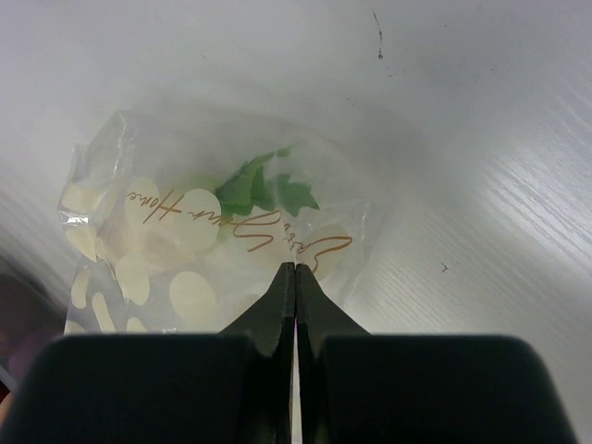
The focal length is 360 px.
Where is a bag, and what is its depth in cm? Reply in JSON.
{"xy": [183, 222], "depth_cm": 18.0}
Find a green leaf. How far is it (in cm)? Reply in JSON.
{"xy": [294, 196], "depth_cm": 20.6}
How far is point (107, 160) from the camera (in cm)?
25.1
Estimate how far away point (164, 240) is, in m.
0.182
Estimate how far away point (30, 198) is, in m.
0.353
